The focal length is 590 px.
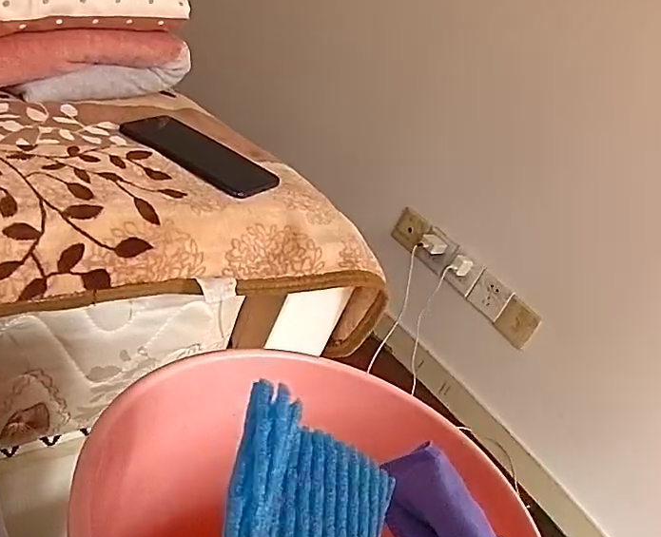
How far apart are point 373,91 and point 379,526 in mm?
1438

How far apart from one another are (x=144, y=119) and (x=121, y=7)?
0.403 feet

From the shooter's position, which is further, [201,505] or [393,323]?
[393,323]

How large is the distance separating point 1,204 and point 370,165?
121.6 centimetres

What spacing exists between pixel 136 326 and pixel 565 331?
3.285 feet

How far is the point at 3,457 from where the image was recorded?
1.366 ft

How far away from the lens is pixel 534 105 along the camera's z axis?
3.985 ft

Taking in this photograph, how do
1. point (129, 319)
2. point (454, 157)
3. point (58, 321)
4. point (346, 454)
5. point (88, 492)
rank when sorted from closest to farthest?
point (346, 454), point (88, 492), point (58, 321), point (129, 319), point (454, 157)

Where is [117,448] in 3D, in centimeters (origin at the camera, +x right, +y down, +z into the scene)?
(-8.6, 7.1, 21.8)

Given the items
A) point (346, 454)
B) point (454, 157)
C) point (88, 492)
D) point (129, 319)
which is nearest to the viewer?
point (346, 454)

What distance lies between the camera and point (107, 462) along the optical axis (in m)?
0.208

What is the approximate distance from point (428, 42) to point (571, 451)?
1002mm

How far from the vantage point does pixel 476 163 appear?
4.315 ft

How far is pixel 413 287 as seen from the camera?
1430mm

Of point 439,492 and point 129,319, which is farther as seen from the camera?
point 129,319

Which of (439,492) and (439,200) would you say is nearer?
(439,492)

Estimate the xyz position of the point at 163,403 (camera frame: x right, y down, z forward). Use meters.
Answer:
(-0.074, 0.059, 0.247)

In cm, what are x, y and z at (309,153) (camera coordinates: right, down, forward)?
(-5.1, -32.5, 163.1)

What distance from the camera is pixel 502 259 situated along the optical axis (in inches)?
50.45

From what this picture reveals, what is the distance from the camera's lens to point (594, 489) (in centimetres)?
113.4

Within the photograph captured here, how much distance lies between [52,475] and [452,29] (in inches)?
50.42

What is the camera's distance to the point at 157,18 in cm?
56.3

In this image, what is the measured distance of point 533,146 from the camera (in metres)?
1.226
